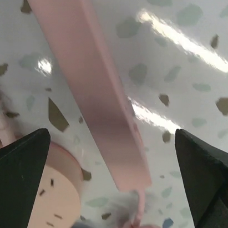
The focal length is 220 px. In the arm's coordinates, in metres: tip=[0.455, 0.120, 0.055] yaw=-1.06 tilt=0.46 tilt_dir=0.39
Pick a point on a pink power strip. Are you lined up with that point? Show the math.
Pink power strip: at (83, 67)
Going straight down, the gripper lands at: (111, 132)
Offset right in the image ≈ -0.016 m
Offset up in the image ≈ 0.047 m
Image right, in the arm's axes = (cos(yaw), sin(yaw)) = (cos(-1.06), sin(-1.06)) = (0.489, -0.872)
Image up, in the arm's axes = (-sin(yaw), cos(yaw)) = (0.872, 0.489)
Move = offset right × image right + offset up × image up = -0.016 × (0.489, -0.872) + 0.047 × (0.872, 0.489) = (0.033, 0.037) m
Goal = tip + move = (0.455, 0.120) + (0.033, 0.037) = (0.488, 0.157) m
Distance to move = √(0.033² + 0.037²) = 0.050 m
Lined up (within 0.02 m)? 0.050 ≥ 0.02, so no
